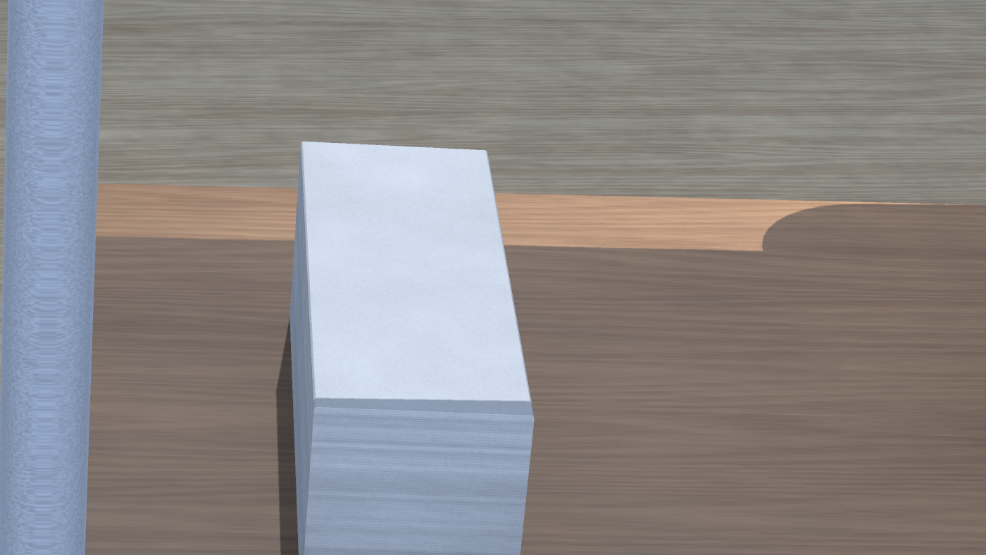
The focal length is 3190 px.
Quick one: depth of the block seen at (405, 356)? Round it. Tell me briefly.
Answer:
Maybe 68 cm.
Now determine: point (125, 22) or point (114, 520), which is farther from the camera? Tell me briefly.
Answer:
Point (125, 22) is further.
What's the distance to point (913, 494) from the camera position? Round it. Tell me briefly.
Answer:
Looks like 75 cm.
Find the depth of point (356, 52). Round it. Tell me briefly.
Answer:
Its depth is about 420 cm.
